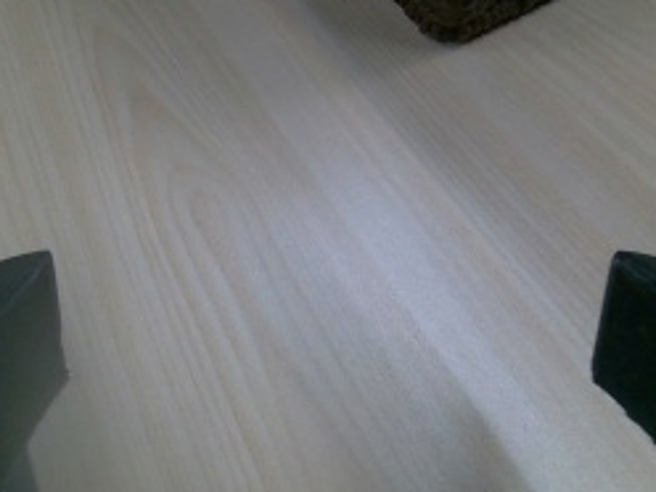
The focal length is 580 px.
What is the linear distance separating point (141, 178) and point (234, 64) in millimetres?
55

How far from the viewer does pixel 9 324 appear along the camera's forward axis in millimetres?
73

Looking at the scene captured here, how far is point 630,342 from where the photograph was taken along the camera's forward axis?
3.55 inches

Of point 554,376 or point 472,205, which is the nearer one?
point 554,376

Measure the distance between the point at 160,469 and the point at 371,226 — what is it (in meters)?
0.088

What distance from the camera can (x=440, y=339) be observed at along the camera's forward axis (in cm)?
15.4

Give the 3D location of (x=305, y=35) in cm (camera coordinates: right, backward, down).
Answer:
(-0.9, -20.8, -7.7)

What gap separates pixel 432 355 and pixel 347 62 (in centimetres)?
10.6

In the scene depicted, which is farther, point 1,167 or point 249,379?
point 1,167

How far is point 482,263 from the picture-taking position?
163mm

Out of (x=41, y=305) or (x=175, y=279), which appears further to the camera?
(x=175, y=279)

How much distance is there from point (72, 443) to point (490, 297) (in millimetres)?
118

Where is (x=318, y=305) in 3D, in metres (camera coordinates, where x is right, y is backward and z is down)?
(-0.003, -0.161, 0.016)

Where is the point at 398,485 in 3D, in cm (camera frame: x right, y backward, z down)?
(1.6, -13.9, 5.7)

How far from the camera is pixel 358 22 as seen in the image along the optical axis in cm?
20.9

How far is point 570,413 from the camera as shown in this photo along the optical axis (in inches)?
5.68

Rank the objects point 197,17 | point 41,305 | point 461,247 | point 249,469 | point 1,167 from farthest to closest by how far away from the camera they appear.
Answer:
point 197,17 → point 1,167 → point 461,247 → point 249,469 → point 41,305

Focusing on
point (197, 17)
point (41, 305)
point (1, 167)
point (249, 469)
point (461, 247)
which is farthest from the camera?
point (197, 17)

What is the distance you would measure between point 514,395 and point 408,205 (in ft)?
0.196

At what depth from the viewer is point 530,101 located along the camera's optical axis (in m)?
0.187

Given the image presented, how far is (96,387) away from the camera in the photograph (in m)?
0.154

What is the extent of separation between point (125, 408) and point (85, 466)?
0.017 m

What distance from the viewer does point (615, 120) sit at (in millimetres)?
182
